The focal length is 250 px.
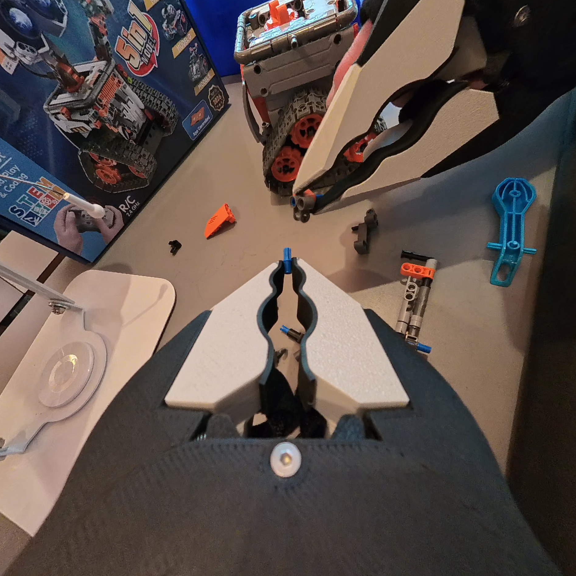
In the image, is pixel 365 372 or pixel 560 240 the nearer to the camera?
pixel 365 372

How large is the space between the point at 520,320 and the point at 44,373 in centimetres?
41.7

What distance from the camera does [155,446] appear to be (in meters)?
0.055

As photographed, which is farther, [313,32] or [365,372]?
[313,32]

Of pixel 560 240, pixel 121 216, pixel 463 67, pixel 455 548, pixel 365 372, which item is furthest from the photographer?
pixel 121 216

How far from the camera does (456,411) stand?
61 millimetres

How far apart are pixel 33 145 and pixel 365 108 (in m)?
0.310

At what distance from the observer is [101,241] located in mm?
314

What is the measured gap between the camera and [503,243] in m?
0.179

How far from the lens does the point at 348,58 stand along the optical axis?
131 millimetres

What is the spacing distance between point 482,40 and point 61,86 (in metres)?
0.342

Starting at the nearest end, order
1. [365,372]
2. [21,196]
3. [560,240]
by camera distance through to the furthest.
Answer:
1. [365,372]
2. [560,240]
3. [21,196]

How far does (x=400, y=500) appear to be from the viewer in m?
0.044

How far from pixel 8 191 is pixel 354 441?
358 millimetres

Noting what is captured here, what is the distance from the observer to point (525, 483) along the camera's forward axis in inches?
5.05

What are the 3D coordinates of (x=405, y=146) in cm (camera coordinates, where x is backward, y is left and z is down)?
(-13.1, -6.2, -7.5)

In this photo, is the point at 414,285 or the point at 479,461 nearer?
the point at 479,461

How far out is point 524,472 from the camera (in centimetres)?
13.1

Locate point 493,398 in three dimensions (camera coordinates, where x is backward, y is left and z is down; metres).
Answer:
(-0.156, -0.130, 0.070)

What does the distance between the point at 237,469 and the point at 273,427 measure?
0.481 feet

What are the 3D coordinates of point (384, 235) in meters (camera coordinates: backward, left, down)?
(-0.225, -0.089, -0.048)

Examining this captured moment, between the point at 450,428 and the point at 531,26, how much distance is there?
0.158 metres

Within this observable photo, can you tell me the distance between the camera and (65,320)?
0.917 feet
